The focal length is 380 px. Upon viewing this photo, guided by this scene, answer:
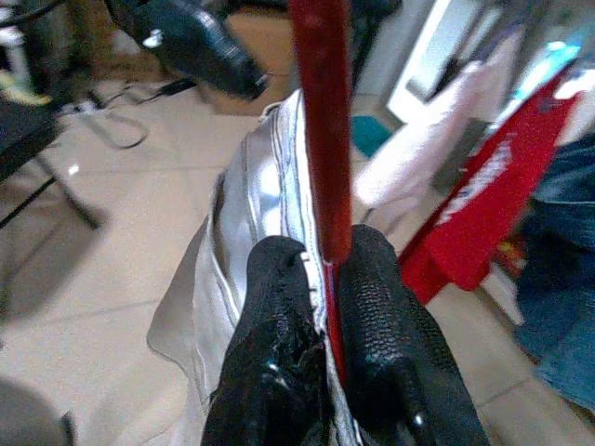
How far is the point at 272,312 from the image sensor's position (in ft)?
0.223

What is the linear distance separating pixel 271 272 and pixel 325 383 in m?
0.024

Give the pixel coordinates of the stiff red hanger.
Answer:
(320, 121)

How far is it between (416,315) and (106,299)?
1018 mm

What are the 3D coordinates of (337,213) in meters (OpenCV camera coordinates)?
(0.007, -0.001, 0.068)

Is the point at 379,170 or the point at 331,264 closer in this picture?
the point at 331,264

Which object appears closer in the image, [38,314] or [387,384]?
[387,384]

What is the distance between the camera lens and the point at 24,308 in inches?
34.27

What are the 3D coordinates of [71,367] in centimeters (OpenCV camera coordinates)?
(-49.6, 32.8, 81.2)

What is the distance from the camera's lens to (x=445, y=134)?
1.910ft

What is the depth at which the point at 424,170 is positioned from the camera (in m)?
0.607

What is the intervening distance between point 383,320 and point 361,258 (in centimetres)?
1.5

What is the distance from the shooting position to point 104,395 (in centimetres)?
79.1

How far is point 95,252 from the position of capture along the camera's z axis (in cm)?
101.9

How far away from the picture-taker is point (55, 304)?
894mm

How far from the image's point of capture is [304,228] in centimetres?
9.3

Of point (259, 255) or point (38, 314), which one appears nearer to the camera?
point (259, 255)

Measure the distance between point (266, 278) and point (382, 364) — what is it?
1.15 inches
